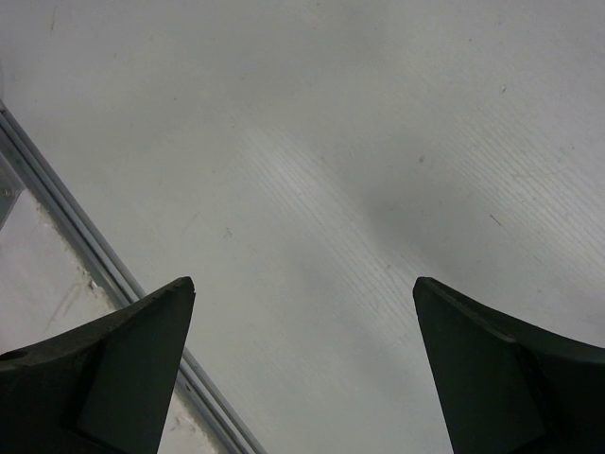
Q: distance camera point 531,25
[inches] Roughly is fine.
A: 9 inches.
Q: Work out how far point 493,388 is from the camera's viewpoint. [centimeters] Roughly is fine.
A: 9 centimeters.
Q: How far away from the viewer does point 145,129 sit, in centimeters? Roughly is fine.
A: 35 centimeters.
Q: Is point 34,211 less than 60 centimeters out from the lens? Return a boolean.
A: True
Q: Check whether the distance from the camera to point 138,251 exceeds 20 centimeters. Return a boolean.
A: True
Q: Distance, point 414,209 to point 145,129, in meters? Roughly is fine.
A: 0.26 meters.
